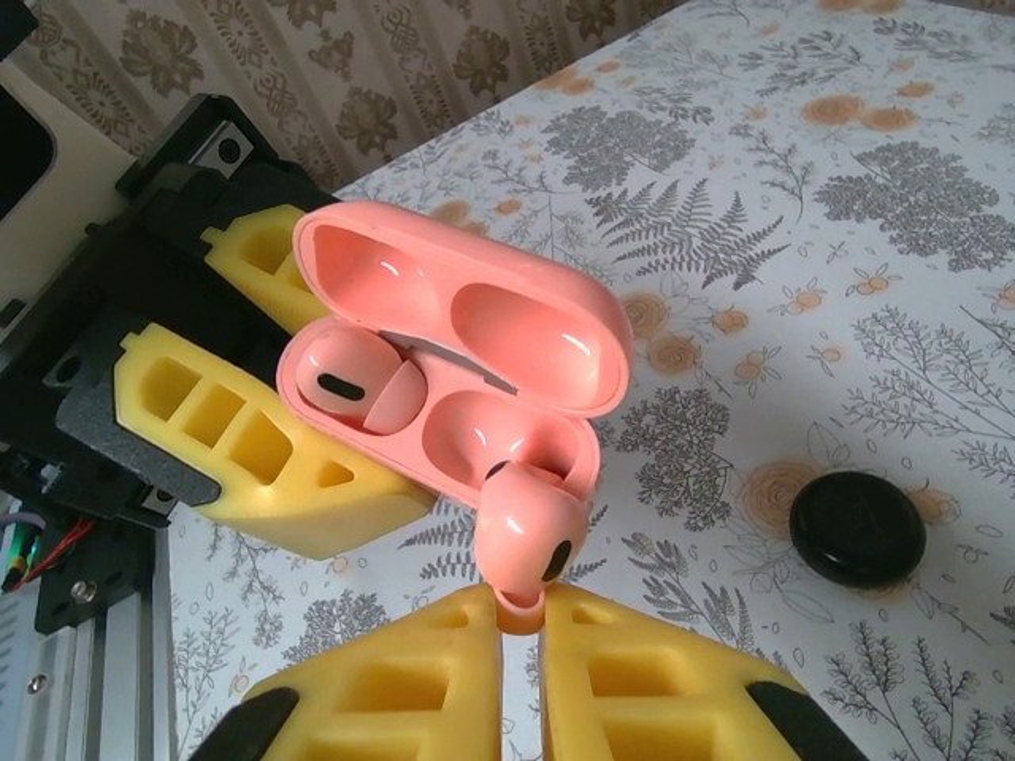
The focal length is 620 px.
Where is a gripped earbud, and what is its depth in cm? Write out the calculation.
Pixel: (530, 523)
Edge pixels: (481, 492), (567, 568)
Span in pixels = √((567 - 481)² + (568 - 492)²) = 115 px
True span ≈ 1.6 cm
Depth = focal length · true span / span in pixels = 620 · 1.6 / 115 = 8.6 cm
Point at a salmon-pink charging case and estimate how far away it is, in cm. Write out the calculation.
Pixel: (513, 341)
Edge pixels: (284, 352), (598, 463)
Span in pixels = √((598 - 284)² + (463 - 352)²) = 333 px
True span ≈ 5.6 cm
Depth = focal length · true span / span in pixels = 620 · 5.6 / 333 = 10.4 cm
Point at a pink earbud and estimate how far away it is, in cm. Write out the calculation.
Pixel: (354, 376)
Edge pixels: (307, 350), (420, 411)
Span in pixels = √((420 - 307)² + (411 - 350)²) = 128 px
True span ≈ 2.2 cm
Depth = focal length · true span / span in pixels = 620 · 2.2 / 128 = 10.7 cm
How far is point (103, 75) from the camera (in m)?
0.548
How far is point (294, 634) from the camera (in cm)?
31.5
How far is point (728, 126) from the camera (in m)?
0.483
